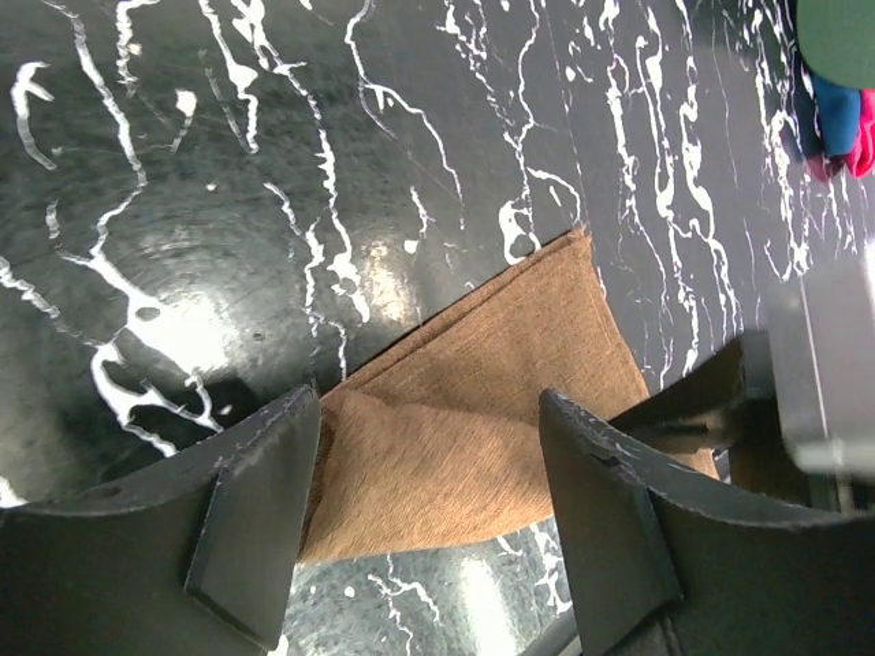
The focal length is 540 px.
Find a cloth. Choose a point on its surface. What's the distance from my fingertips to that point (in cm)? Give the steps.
Where the fingertips would meet: at (432, 402), depth ~ 14.9 cm
Cloth: at (429, 463), depth ~ 17.8 cm
Forward = object depth - fingertip depth = 17.8 - 14.9 = 2.9 cm
Right of the fingertips ~ -0.1 cm
Down from the fingertips ~ 2.4 cm
Distance = sqrt(forward**2 + right**2 + down**2) = sqrt(2.9**2 + (-0.1)**2 + 2.4**2) = 3.8 cm
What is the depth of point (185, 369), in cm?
16.2
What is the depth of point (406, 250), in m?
0.210
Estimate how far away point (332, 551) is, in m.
0.167
